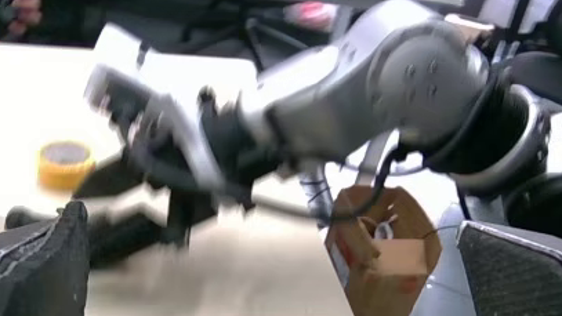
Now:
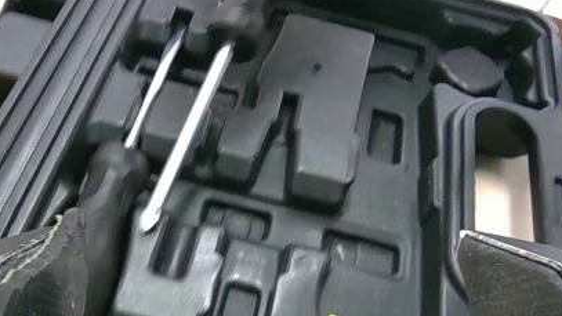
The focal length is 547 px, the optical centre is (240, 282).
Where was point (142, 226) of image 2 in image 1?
out of view
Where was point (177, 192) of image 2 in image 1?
out of view
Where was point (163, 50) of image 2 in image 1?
out of view
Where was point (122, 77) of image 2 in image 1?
out of view
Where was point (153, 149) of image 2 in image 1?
out of view
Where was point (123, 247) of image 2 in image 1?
out of view
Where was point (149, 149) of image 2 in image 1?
out of view
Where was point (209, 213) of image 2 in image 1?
out of view
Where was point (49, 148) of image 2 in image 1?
out of view
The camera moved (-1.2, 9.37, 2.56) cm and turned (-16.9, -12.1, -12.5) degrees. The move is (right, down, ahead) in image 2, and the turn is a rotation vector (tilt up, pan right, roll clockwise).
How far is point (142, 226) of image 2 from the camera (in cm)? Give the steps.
In image 1: out of view, so can't triangulate
Estimated depth ≈ 18.0 cm
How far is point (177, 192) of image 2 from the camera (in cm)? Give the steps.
In image 1: out of view, so can't triangulate
Estimated depth ≈ 19.8 cm
